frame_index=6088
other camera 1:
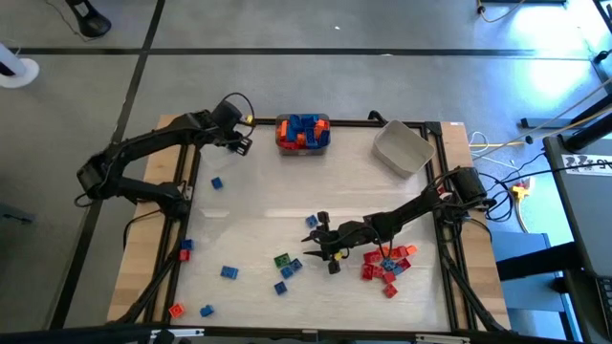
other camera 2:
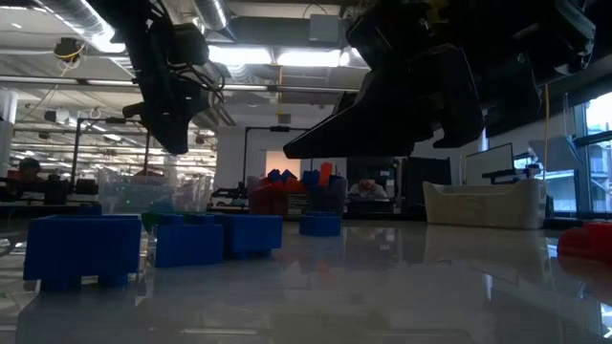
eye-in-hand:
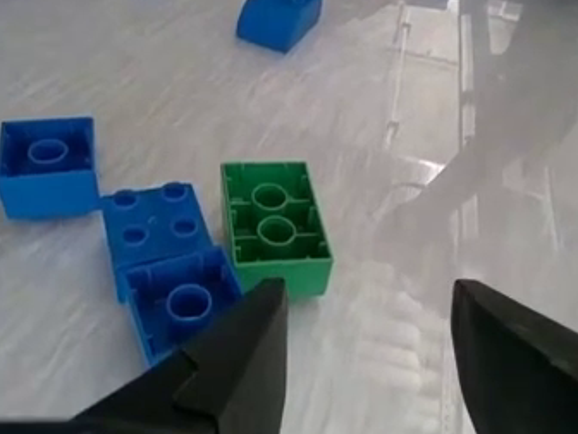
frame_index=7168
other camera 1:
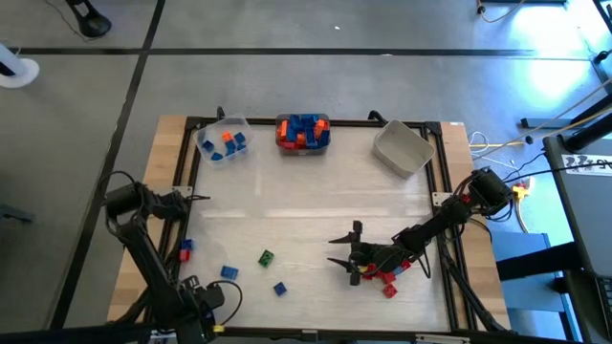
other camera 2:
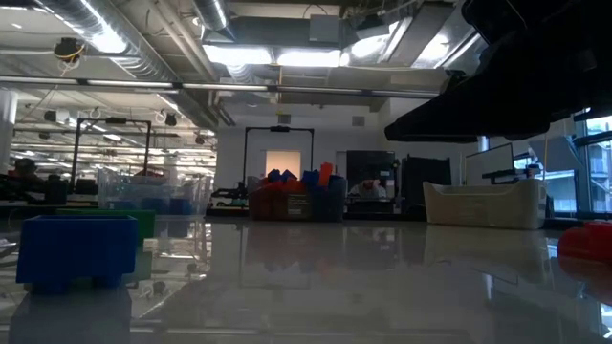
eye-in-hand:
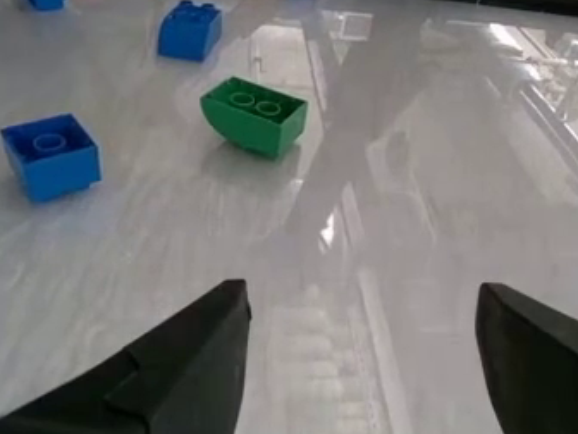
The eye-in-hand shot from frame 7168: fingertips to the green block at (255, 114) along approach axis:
0.192 metres
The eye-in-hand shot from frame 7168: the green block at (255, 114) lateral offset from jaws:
left 0.037 metres
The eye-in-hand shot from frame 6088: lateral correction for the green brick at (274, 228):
left 0.021 metres
